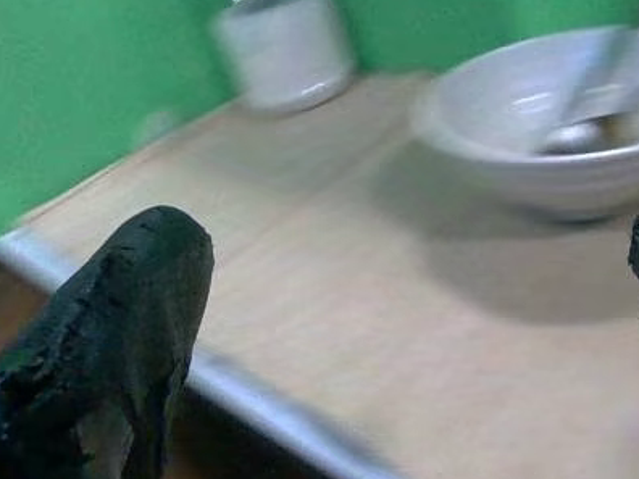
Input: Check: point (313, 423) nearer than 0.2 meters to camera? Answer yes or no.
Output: No
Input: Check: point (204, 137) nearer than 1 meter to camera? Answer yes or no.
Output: Yes
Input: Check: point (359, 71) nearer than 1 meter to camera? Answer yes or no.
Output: Yes
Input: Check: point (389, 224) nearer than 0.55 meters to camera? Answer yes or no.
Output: Yes
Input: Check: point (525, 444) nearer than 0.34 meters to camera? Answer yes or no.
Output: Yes
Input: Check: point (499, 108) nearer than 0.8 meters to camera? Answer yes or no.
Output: Yes
